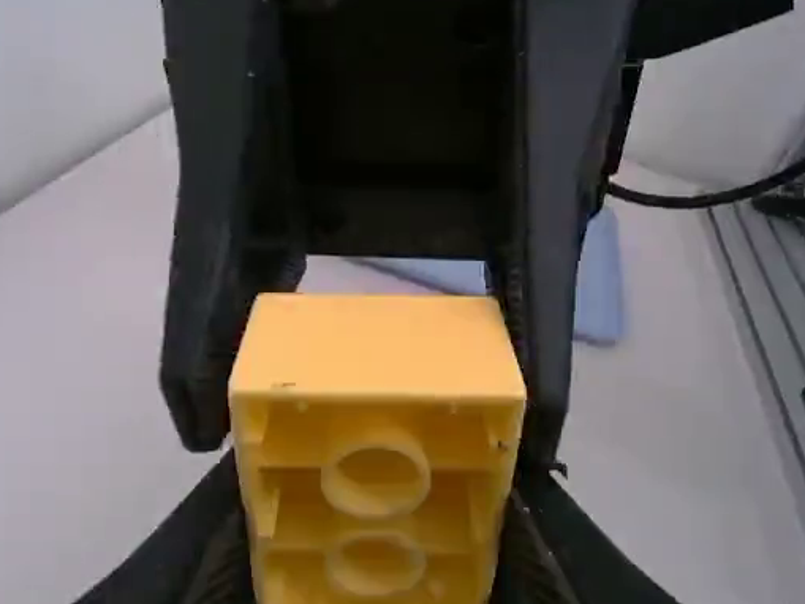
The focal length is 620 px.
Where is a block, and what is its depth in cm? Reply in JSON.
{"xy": [378, 351], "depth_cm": 7.3}
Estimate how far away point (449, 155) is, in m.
0.14
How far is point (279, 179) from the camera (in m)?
0.12
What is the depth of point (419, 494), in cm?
7.2
